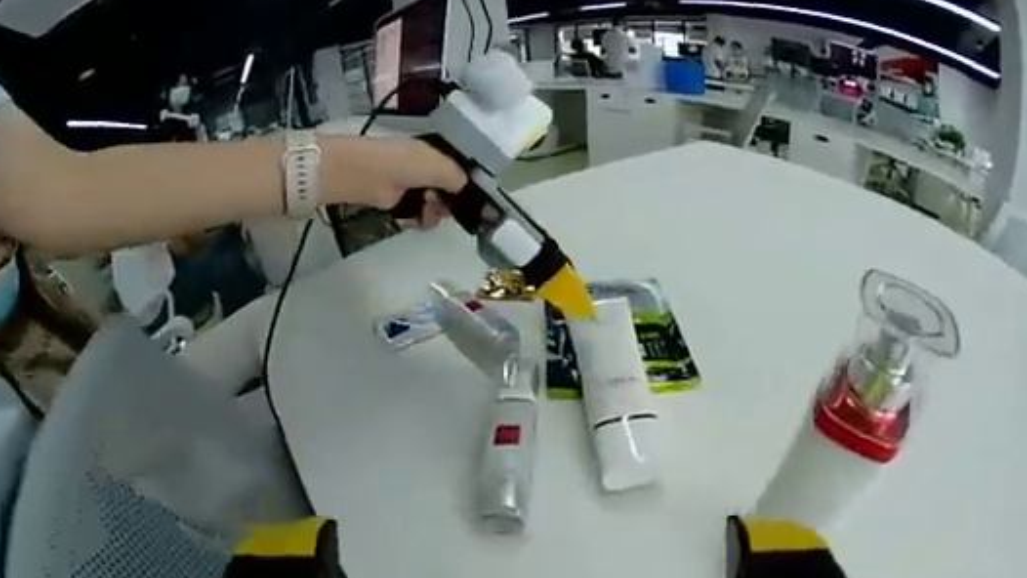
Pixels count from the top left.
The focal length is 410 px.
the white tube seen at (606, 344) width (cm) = 4.1
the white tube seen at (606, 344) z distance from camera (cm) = 30.5
